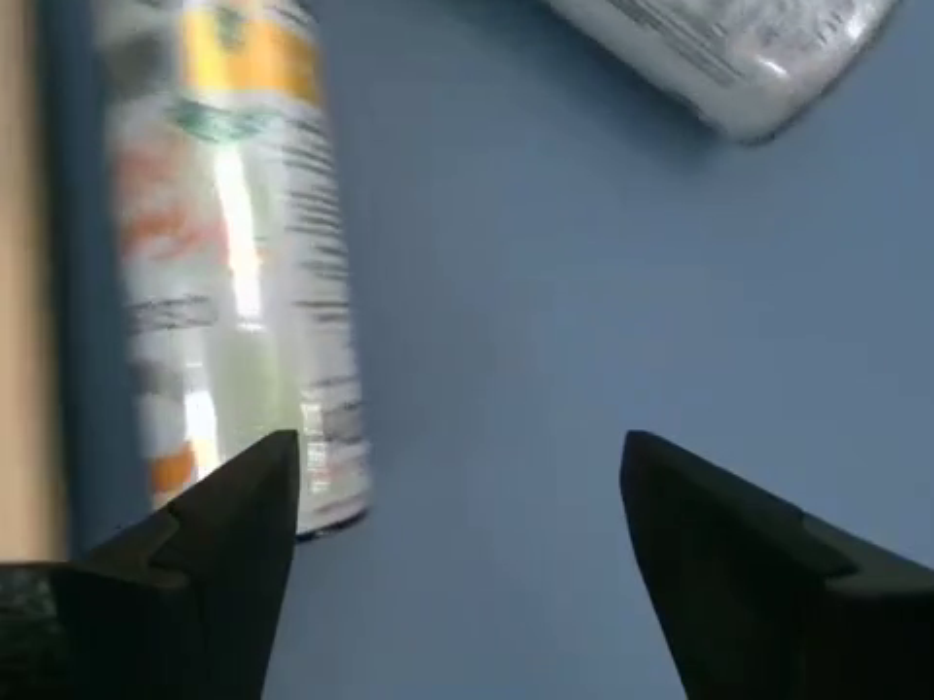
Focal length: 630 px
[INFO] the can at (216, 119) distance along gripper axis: 6.3 cm
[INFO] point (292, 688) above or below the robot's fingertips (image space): Below
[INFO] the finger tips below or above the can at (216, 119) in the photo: Below
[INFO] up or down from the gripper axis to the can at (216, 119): Up
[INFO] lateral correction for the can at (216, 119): Left
